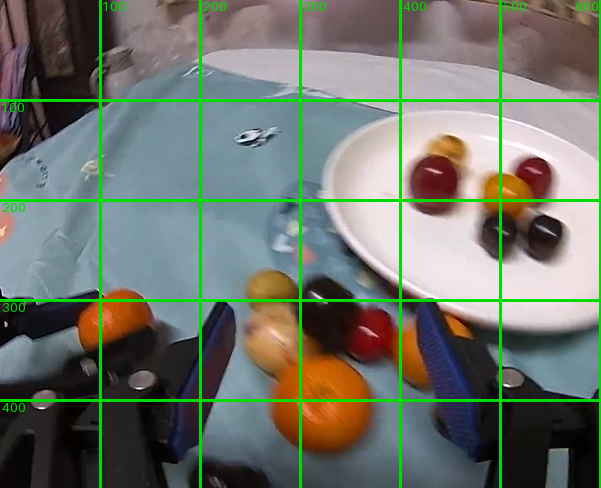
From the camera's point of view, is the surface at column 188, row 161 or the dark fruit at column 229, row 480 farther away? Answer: The surface at column 188, row 161.
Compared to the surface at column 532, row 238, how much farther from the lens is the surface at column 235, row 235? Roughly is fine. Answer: 0.06 metres.
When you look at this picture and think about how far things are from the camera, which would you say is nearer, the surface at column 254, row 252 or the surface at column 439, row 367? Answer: The surface at column 439, row 367.
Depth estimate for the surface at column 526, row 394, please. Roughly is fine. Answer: 0.07 metres.
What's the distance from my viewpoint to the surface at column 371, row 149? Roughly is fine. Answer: 0.31 metres.
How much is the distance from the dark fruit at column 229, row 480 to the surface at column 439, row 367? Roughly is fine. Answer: 0.10 metres.
